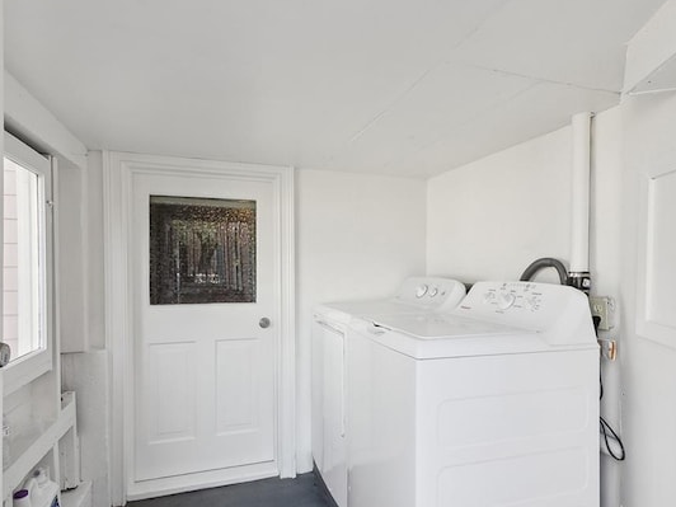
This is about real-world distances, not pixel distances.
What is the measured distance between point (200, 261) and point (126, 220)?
450mm

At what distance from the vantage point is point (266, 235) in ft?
8.36

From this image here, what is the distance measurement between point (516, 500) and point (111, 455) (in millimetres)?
2058

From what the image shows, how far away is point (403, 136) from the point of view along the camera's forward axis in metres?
1.87

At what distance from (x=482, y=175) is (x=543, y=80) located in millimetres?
932

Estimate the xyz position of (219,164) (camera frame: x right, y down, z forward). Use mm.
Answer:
(-707, -532, 2413)

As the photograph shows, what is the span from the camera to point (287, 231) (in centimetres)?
249

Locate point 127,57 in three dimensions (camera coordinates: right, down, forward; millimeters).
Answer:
(-607, -566, 1182)

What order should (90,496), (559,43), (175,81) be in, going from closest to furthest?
(559,43)
(175,81)
(90,496)

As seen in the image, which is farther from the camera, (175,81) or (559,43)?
(175,81)

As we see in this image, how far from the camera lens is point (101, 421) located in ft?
7.02

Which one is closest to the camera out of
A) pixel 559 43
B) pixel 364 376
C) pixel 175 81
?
pixel 559 43

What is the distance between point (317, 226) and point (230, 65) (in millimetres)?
1437

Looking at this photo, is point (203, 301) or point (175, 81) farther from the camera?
point (203, 301)

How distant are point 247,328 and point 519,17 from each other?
2118 millimetres

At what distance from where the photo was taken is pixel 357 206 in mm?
2668

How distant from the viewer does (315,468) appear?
2.45 meters

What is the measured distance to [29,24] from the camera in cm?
103

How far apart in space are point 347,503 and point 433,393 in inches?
39.3

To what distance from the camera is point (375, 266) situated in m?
2.68

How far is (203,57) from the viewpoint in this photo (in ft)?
3.86

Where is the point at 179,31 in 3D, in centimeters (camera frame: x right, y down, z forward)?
(-40, -57, 104)
